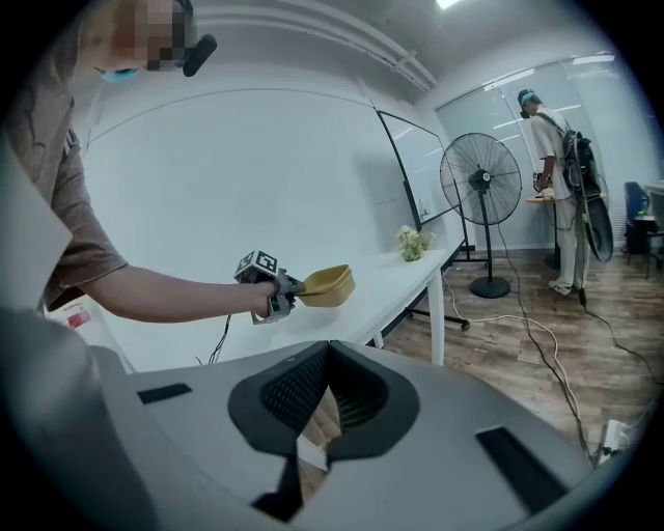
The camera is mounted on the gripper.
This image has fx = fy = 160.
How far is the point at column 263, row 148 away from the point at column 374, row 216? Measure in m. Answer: I get 0.946 meters.
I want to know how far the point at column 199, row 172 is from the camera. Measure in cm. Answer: Maybe 63.6 centimeters.
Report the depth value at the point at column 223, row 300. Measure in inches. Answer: Somewhere near 10.4 inches.
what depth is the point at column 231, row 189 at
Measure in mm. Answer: Around 728 millimeters.
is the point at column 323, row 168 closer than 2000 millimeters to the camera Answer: yep
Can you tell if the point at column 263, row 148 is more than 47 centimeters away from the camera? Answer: yep
